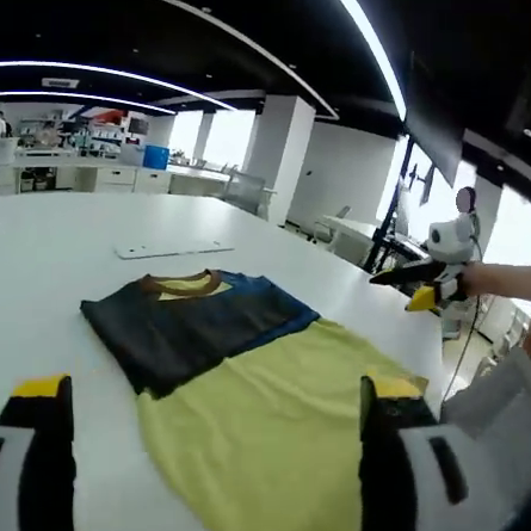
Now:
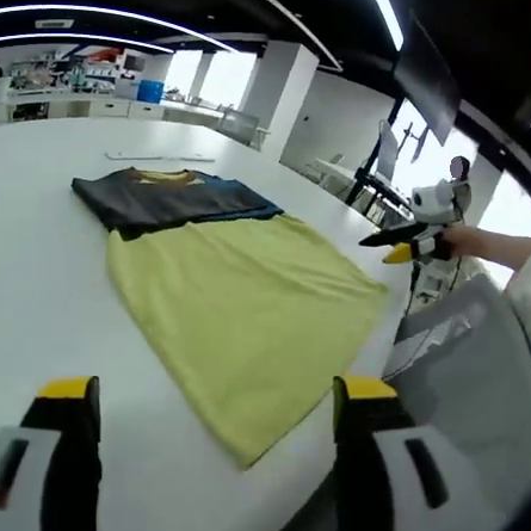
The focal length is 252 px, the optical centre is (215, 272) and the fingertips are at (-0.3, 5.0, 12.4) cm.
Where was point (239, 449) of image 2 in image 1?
out of view
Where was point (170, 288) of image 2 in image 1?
[216, 459]
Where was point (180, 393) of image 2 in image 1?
out of view
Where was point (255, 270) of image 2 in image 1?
[302, 410]
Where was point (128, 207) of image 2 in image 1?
[155, 352]
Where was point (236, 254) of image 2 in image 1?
[279, 392]
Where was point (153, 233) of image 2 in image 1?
[187, 383]
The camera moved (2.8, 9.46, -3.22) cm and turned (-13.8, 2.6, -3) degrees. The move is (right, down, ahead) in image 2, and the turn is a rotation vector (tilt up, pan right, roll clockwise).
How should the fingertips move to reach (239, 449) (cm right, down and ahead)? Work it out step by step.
In image 1: out of view, so can't triangulate
Depth by eye ≈ 13.2 cm
Right of the camera ≈ 1.6 cm
Down from the camera ≈ 11.4 cm
Offset = (right, down, depth) - fingertips = (1.6, 11.4, 13.2) - (-0.3, 5.0, 12.4) = (1.9, 6.4, 0.8) cm
Would closing now pinch that exact spot? no
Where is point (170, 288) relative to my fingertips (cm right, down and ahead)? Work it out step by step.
In image 1: (216, 459)
Lens distortion: too large to triangulate
Depth by eye ≈ 22.6 cm
Right of the camera = (x - centre x) * depth / focal length = (170 - 215) * 22.6 / 252 = -4.0 cm
Down from the camera = (y - centre y) * depth / focal length = (288 - 272) * 22.6 / 252 = 1.4 cm
Offset = (right, down, depth) - fingertips = (-4.0, 1.4, 22.6) - (-0.3, 5.0, 12.4) = (-3.7, -3.6, 10.2) cm
Would closing now pinch that exact spot? no
